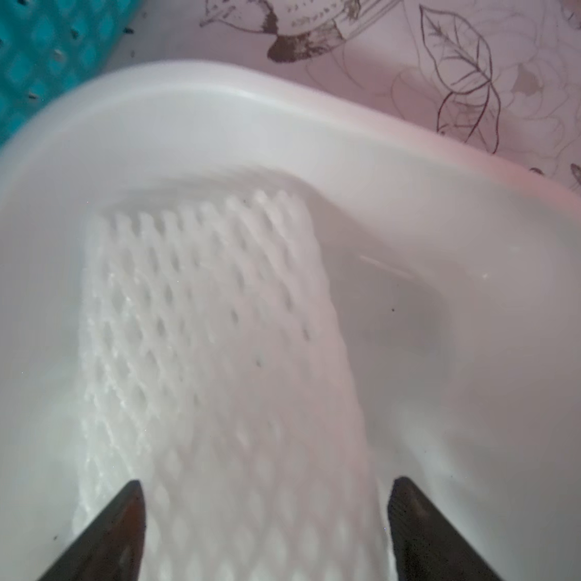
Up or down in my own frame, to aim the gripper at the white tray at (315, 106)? up
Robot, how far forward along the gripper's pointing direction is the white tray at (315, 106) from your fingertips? around 25 millimetres
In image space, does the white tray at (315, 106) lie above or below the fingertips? above
